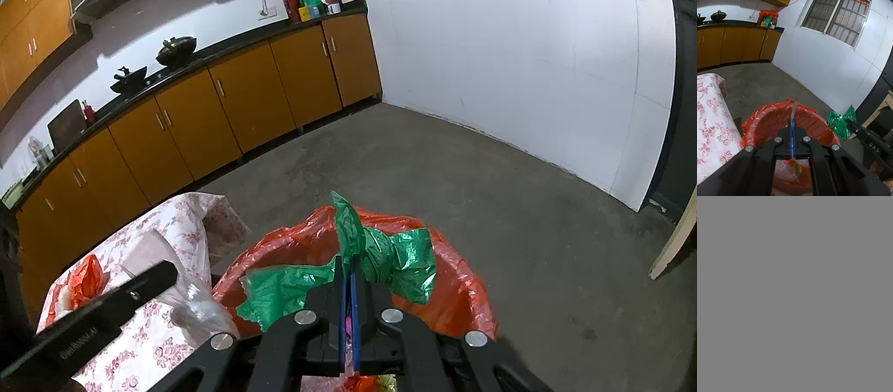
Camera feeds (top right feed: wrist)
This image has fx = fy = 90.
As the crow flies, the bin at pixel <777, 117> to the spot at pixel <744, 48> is 1.57 m.
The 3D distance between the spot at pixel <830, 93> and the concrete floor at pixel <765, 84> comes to 0.98 m.
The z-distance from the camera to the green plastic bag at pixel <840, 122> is 0.17 m.
